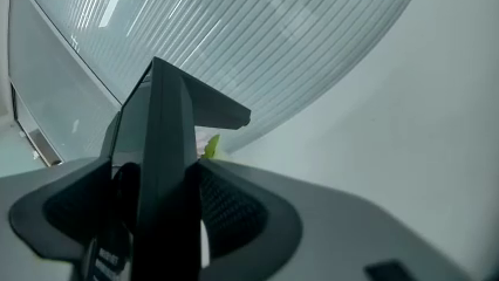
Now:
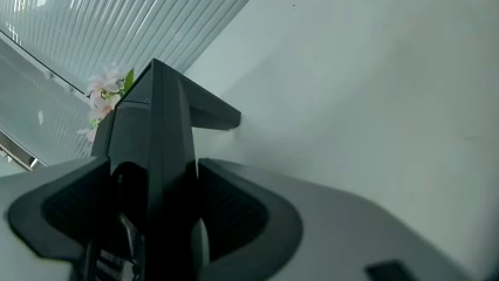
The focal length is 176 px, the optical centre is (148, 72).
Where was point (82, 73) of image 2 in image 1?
hidden
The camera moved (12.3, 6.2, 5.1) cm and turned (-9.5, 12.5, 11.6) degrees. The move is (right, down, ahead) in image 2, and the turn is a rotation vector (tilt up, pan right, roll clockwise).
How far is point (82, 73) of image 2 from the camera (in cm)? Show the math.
In image 1: hidden, so can't triangulate
Depth by eye: about 59.4 cm
